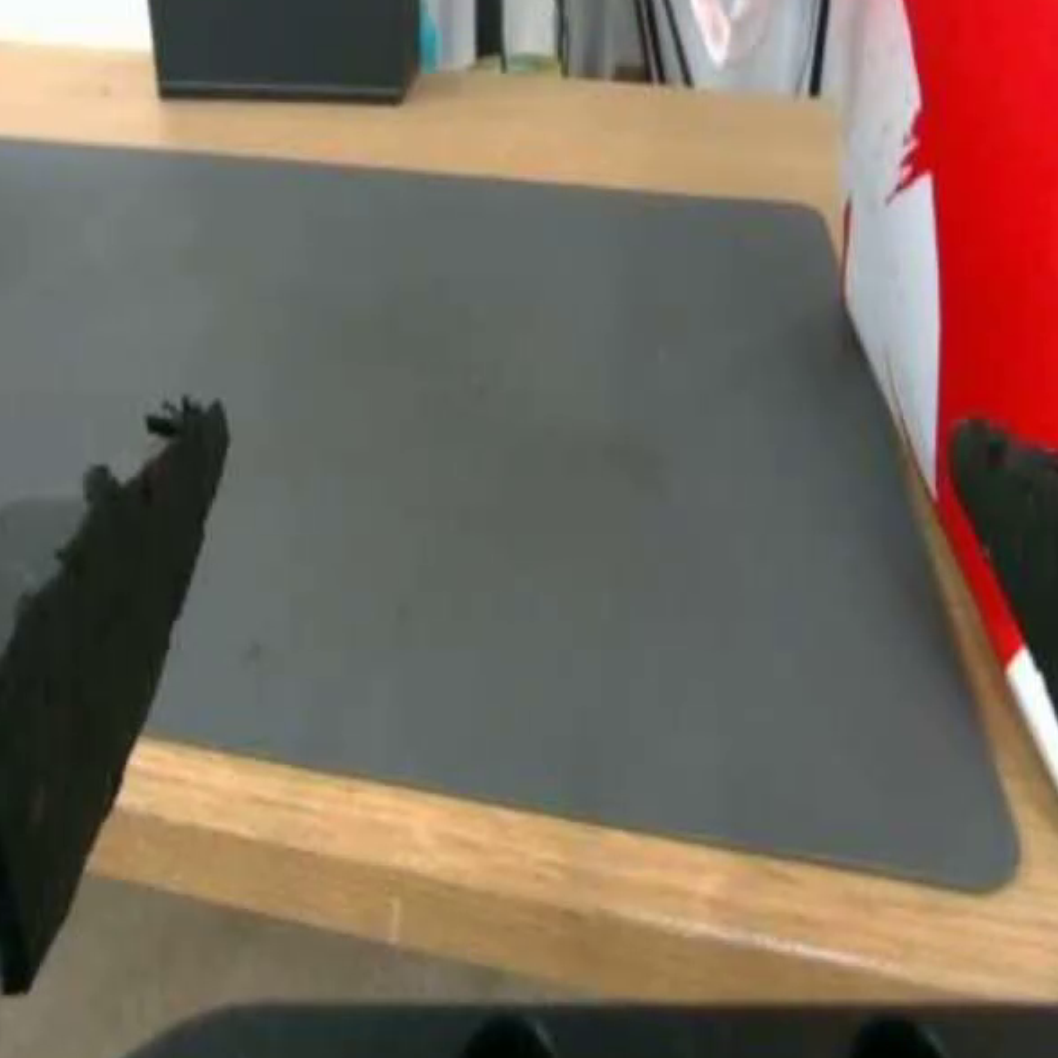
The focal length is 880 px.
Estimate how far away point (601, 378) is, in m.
0.39
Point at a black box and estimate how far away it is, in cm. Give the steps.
Position in the image: (265, 8)
Opposite edges: (150, 7), (418, 13)
Size in the image = sqrt((418 - 150)^2 + (13 - 7)^2) = 268 px
Actual size: about 21.2 cm
Depth = focal length * actual size / size in the image = 880 * 21.2 / 268 = 69.6 cm
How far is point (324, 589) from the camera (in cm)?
29.0
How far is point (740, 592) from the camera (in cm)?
29.5
